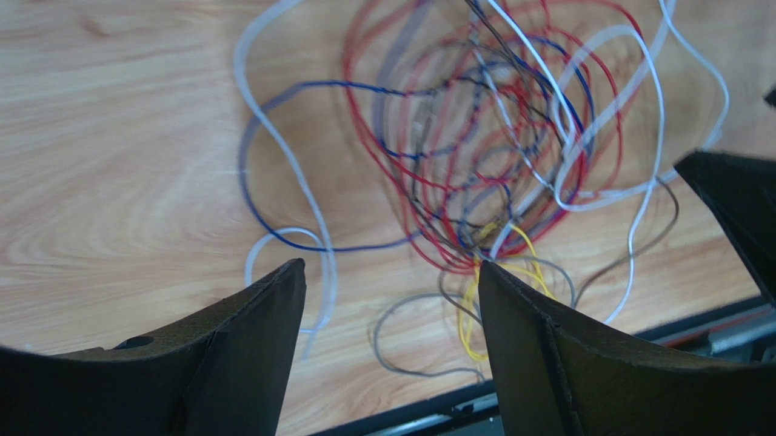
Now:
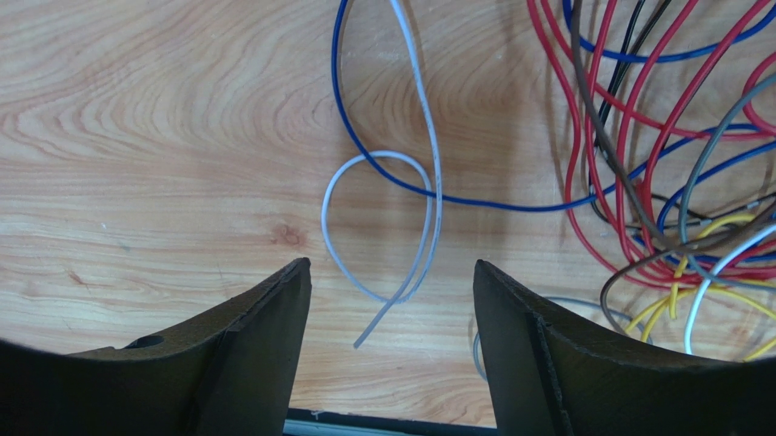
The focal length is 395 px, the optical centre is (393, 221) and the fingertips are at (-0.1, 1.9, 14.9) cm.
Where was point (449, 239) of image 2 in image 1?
[342, 276]
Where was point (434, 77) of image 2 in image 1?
[311, 177]
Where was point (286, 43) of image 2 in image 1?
[201, 170]
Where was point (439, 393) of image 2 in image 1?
[358, 393]
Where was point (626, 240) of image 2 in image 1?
[443, 250]
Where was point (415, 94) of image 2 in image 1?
[300, 189]
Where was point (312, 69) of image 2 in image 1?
[224, 184]
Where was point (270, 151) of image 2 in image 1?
[197, 245]
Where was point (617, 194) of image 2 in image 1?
[433, 225]
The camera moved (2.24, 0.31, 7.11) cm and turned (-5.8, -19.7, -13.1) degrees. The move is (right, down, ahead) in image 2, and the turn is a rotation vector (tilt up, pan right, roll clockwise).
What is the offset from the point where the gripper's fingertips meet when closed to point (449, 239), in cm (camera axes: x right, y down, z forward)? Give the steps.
Same point in image 1: (342, 276)
Lens distortion: small
With the camera's turn undone = (342, 276) rotated by (5.8, 19.7, 13.1) degrees = (471, 239)
Disparity in x = 471 - 449 = 22 px
Pixels from centre = 471 - 393 = 78 px
Depth = (focal length * move right - pixels from centre * move ahead) / disparity = (395 * 2.24 - 78 * 7.11) / 22 = (884.8 - 554.58) / 22 = 330.22 / 22 = 15.0 cm
Right of the camera = (x - centre x) * depth / focal length = (449 - 393) * 15.0 / 395 = 2.1 cm
Down from the camera = (y - centre y) * depth / focal length = (239 - 221) * 15.0 / 395 = 0.7 cm
From the fingertips = (right, down, depth) - fingertips = (2.1, 0.7, 15.0) - (-0.1, 1.9, 14.9) = (2.2, -1.2, 0.1) cm
Would the fingertips close on that exact spot? maybe
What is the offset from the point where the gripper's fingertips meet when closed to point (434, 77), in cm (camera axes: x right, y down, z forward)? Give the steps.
Same point in image 1: (311, 177)
Lens distortion: small
With the camera's turn undone = (311, 177) rotated by (5.8, 19.7, 13.1) degrees = (464, 134)
Disparity in y = 134 - 77 = 57 px
Pixels from centre = 134 - 221 = -87 px
Depth = (focal length * move down - pixels from centre * move ahead) / disparity = (395 * 0.31 - (-87) * 7.11) / 57 = (122.45 - (-618.57)) / 57 = 741.02 / 57 = 13.0 cm
Right of the camera = (x - centre x) * depth / focal length = (434 - 393) * 13.0 / 395 = 1.3 cm
Down from the camera = (y - centre y) * depth / focal length = (77 - 221) * 13.0 / 395 = -4.7 cm
From the fingertips = (right, down, depth) - fingertips = (1.3, -4.7, 13.0) - (-0.1, 1.9, 14.9) = (1.4, -6.6, -1.9) cm
Would the fingertips close on that exact spot? no
